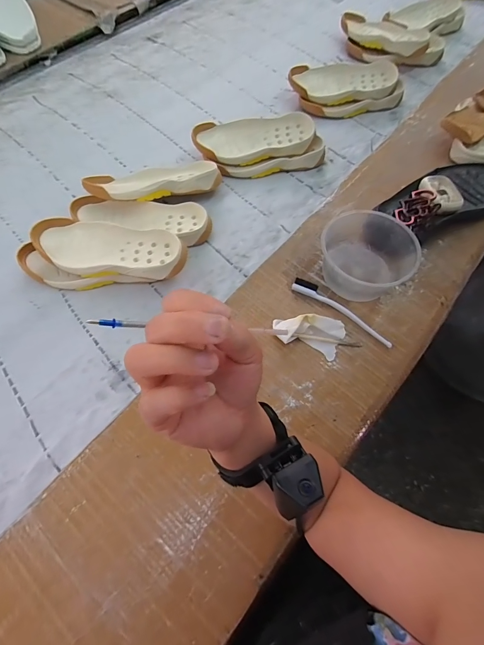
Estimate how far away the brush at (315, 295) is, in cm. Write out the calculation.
Opposite edges: (292, 284), (391, 343)
Actual size parallel to the image plane ~ 17.6 cm
Size in pixels = sqrt((391 - 292)**2 + (343 - 284)**2) = 115 px
Focal length ~ 320 px
Distance = focal length * actual size / size in pixels = 320 * 17.6 / 115 = 49.0 cm
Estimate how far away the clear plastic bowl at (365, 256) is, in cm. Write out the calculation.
Opposite edges: (321, 254), (421, 254)
Actual size parallel to the image plane ~ 15.2 cm
Size in pixels = 421 - 321 = 100 px
Distance = focal length * actual size / size in pixels = 320 * 15.2 / 100 = 48.6 cm
